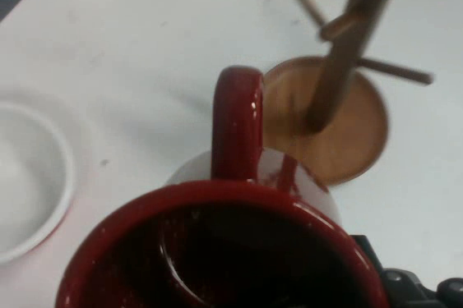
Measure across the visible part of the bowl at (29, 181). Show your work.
Real size ~ 11.8 cm
Edge pixels: (38, 114), (38, 244)
Apparent size = 244 - 114 = 130 px
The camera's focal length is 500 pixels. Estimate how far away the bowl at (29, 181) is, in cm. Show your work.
Depth = focal length * real size / apparent size = 500 * 11.8 / 130 = 45.4 cm
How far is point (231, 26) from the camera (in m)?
0.56
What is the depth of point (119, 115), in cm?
50.5
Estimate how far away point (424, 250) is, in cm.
49.3
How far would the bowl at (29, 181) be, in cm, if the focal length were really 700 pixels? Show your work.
Depth = focal length * real size / apparent size = 700 * 11.8 / 130 = 63.5 cm
